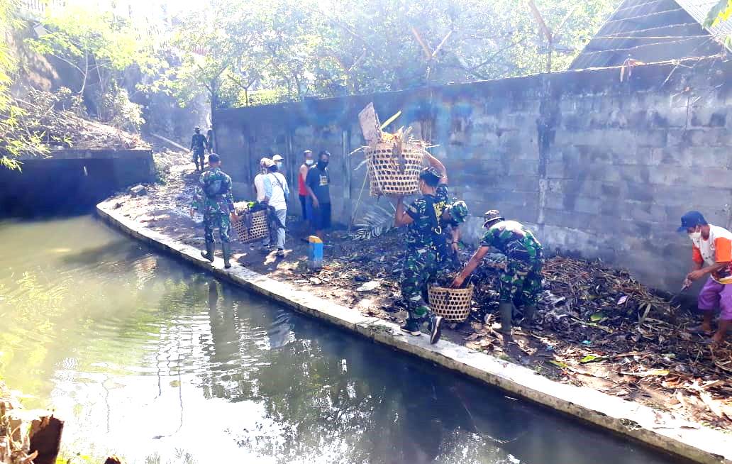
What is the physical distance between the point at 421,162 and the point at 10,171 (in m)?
16.0

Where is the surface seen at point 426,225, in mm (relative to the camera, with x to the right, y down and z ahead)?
(651, -65, 4863)

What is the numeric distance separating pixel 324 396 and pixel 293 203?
24.9 ft

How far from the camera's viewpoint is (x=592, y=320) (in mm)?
5012

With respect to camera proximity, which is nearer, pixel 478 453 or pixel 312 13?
pixel 478 453

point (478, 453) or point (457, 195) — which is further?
point (457, 195)

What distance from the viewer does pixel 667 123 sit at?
5.30 meters

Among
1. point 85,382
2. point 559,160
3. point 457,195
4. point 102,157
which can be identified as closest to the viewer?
point 85,382

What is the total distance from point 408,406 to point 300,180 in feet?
19.4

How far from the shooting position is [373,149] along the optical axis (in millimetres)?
5086

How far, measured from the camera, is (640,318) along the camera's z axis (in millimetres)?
4887

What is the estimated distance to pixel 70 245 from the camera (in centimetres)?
1014

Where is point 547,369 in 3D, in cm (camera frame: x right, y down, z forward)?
(165, 125, 412)

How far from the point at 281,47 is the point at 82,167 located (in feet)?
30.5

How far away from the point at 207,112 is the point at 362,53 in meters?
19.2

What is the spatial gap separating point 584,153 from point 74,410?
641cm

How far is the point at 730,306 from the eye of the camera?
4.15 metres

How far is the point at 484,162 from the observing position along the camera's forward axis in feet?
23.9

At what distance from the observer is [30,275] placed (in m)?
7.90

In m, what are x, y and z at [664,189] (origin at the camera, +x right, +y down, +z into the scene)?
(3.54, -0.50, 5.36)

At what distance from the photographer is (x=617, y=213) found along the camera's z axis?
19.1 feet

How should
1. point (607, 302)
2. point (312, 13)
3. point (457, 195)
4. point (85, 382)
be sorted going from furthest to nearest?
1. point (312, 13)
2. point (457, 195)
3. point (607, 302)
4. point (85, 382)

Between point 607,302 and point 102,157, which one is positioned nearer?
point 607,302
